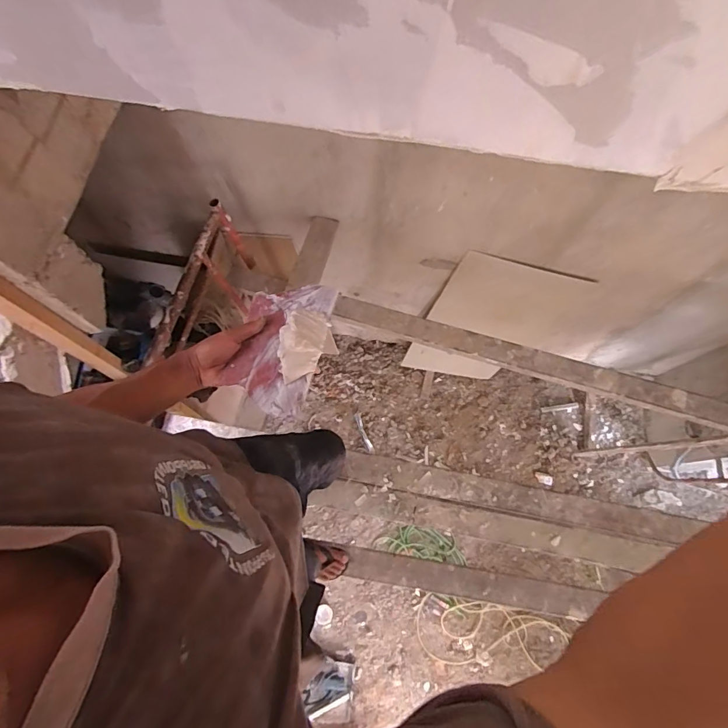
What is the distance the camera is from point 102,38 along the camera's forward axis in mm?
287

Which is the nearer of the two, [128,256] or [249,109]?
[249,109]

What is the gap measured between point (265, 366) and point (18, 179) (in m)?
0.557

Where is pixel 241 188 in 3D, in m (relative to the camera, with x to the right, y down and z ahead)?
(-0.507, -0.730, 1.738)

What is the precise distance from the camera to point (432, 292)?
2.361 m

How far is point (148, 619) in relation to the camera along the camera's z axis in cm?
18.9

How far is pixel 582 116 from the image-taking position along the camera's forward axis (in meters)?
0.286

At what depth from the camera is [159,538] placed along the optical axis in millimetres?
226

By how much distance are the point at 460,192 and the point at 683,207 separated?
0.727 meters

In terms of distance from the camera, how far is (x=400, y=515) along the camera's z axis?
4.591ft

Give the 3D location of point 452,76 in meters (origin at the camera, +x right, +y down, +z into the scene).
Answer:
(0.058, -0.189, 0.275)

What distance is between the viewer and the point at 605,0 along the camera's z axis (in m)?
0.223

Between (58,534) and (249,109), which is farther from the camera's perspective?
(249,109)

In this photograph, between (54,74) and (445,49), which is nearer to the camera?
(445,49)

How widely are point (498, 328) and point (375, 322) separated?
1162 millimetres

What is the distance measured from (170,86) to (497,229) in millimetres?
1633

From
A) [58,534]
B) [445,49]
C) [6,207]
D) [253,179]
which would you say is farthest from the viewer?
[253,179]

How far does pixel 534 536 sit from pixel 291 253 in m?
1.634

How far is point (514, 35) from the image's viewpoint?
0.244 m

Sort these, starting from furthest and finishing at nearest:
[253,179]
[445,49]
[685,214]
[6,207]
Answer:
[253,179] > [685,214] > [6,207] > [445,49]

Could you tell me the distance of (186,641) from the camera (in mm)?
200

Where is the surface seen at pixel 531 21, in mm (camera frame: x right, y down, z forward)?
(94, -193, 236)

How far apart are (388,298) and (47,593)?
238.5 cm
